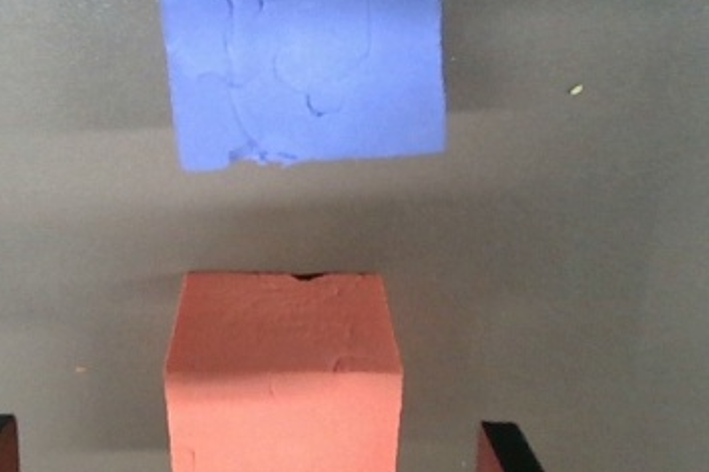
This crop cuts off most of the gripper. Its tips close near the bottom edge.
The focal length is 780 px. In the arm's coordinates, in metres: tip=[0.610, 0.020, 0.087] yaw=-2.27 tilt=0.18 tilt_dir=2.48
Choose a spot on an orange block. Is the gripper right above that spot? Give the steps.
Orange block: at (282, 424)
Going straight down, the gripper lands at: (255, 380)
Error right in the image ≈ 0.007 m
Error up in the image ≈ -0.013 m
Image right, in the arm's axes = (cos(yaw), sin(yaw)) = (cos(-2.27), sin(-2.27)) = (-0.644, -0.765)
Image up, in the arm's axes = (-sin(yaw), cos(yaw)) = (0.765, -0.644)
Move = error right × image right + error up × image up = 0.007 × (-0.644, -0.765) + (-0.013) × (0.765, -0.644) = (-0.014, 0.003) m
Target = tip + move = (0.610, 0.020) + (-0.014, 0.003) = (0.596, 0.023) m
Length of the move = √((-0.014)² + 0.003²) = 0.014 m
Lined up (within 0.02 m)? 0.014 < 0.02, so yes
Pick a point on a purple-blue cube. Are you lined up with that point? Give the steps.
Purple-blue cube: at (302, 27)
Going straight down, the gripper lands at: (255, 380)
Error right in the image ≈ 0.013 m
Error up in the image ≈ 0.088 m
Image right, in the arm's axes = (cos(yaw), sin(yaw)) = (cos(-2.27), sin(-2.27)) = (-0.644, -0.765)
Image up, in the arm's axes = (-sin(yaw), cos(yaw)) = (0.765, -0.644)
Move = error right × image right + error up × image up = 0.013 × (-0.644, -0.765) + 0.088 × (0.765, -0.644) = (0.059, -0.067) m
Target = tip + move = (0.610, 0.020) + (0.059, -0.067) = (0.669, -0.047) m
Length of the move = √(0.059² + (-0.067)²) = 0.089 m
Lined up (within 0.02 m)? 0.089 ≥ 0.02, so no
